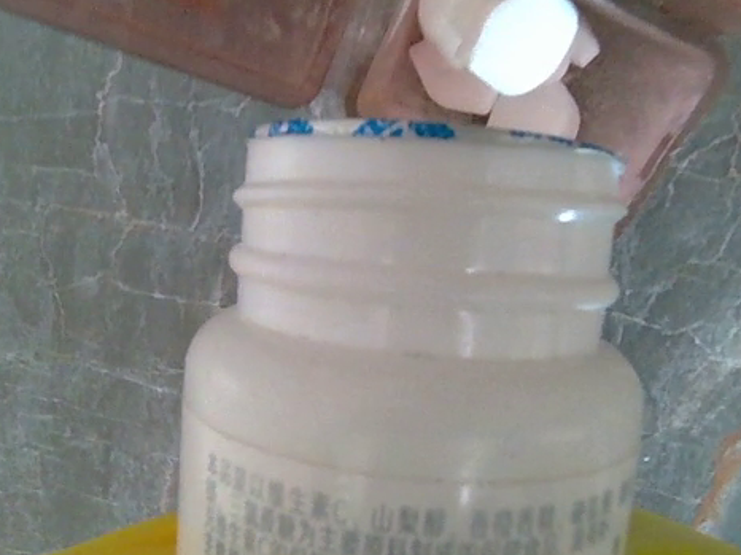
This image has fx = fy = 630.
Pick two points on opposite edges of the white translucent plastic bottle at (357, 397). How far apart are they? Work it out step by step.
True span ≈ 4.3 cm
Edge pixels: (184, 394), (643, 403)
Span in the image = √((643 − 184)² + (403 − 394)²) = 459 px
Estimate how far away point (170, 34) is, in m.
0.099
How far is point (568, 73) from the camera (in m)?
0.079
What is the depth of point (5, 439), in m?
0.146
